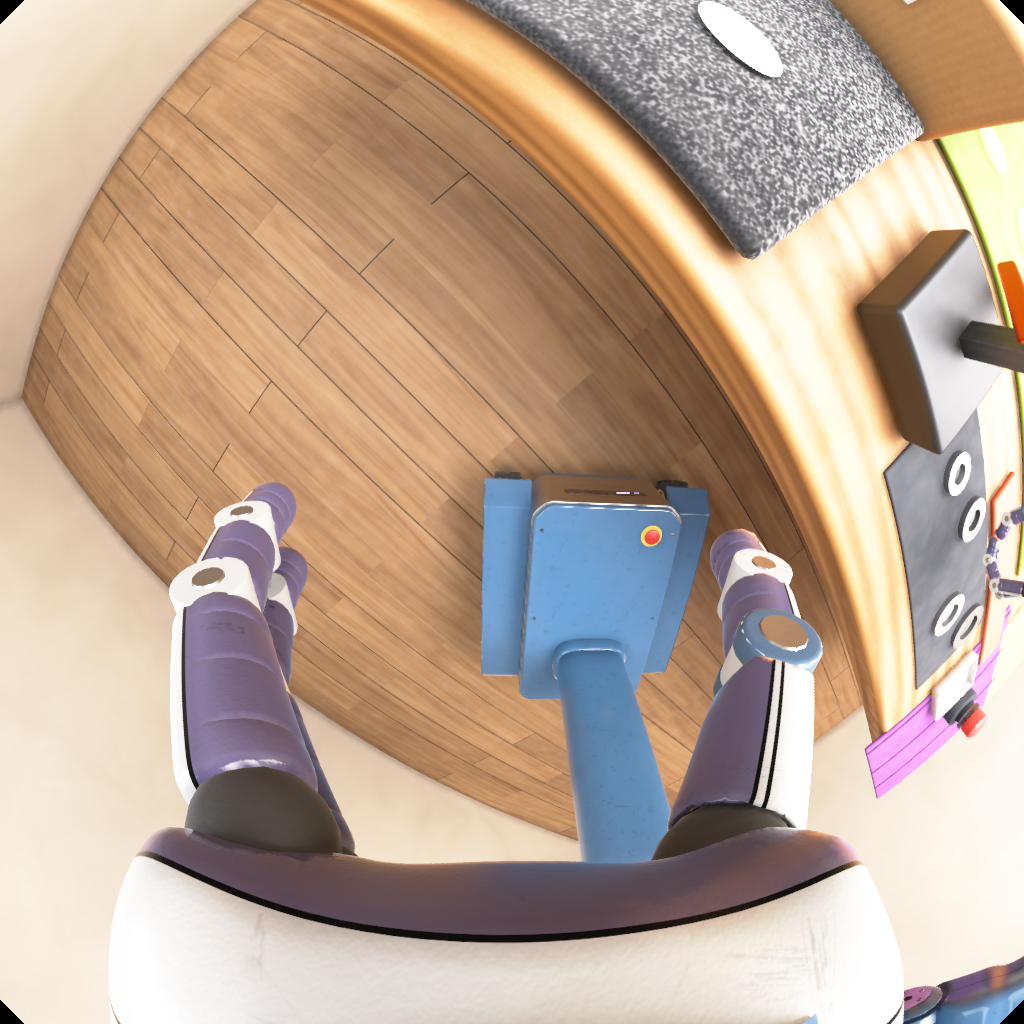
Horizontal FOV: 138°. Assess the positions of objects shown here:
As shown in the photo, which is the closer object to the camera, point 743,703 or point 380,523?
point 743,703

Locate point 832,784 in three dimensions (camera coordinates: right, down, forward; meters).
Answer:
(1.679, 1.427, 1.457)

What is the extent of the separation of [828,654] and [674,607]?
110.1 centimetres

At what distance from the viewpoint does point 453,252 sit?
855 mm

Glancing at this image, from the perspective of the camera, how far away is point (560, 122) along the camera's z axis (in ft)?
0.702

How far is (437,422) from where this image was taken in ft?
3.358

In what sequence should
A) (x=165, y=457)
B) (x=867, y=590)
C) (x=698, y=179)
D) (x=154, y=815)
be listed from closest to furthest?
(x=698, y=179)
(x=867, y=590)
(x=154, y=815)
(x=165, y=457)

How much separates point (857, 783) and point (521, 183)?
2.826 metres

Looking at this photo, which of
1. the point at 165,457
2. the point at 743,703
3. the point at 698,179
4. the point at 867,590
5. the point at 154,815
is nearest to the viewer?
the point at 743,703

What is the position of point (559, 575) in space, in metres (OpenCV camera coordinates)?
(0.101, 0.135, 0.893)

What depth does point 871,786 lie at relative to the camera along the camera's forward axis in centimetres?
127.3

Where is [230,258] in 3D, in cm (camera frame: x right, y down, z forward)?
(-74.5, -67.1, 81.5)

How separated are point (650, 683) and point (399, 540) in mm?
1014

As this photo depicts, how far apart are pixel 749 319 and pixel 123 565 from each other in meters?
1.844

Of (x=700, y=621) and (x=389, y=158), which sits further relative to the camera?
(x=700, y=621)

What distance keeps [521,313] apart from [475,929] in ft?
3.363

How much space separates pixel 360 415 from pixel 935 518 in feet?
3.784

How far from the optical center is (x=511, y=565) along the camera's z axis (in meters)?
0.960

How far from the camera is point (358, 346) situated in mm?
939

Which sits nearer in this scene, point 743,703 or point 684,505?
point 743,703

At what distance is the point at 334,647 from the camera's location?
4.338 feet

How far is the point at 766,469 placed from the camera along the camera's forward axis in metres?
1.080

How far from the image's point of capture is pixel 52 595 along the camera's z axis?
77.6cm
